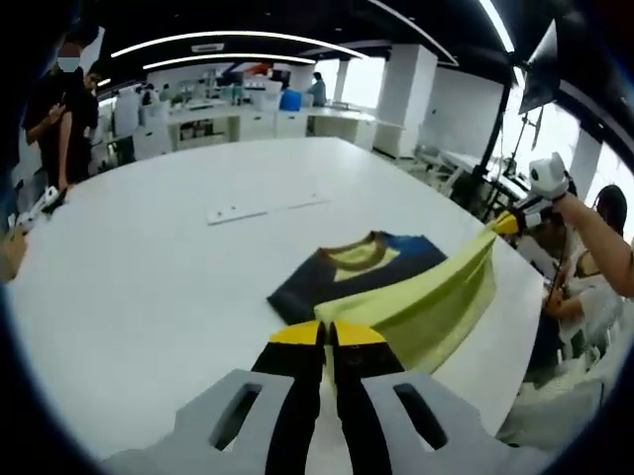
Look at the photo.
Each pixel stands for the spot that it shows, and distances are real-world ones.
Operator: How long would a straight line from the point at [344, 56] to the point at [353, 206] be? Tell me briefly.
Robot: approx 6.293 metres
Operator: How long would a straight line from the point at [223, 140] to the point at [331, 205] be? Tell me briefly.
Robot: approx 4.165 metres
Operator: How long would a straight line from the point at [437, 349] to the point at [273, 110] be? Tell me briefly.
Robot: approx 2.535 metres
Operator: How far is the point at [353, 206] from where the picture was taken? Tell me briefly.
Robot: Roughly 0.494 metres from the viewpoint.
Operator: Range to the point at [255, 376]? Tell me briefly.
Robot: 0.060 metres.
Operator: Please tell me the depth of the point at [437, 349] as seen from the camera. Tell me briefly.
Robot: Somewhere near 0.204 metres.
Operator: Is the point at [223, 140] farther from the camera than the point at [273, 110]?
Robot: Yes.
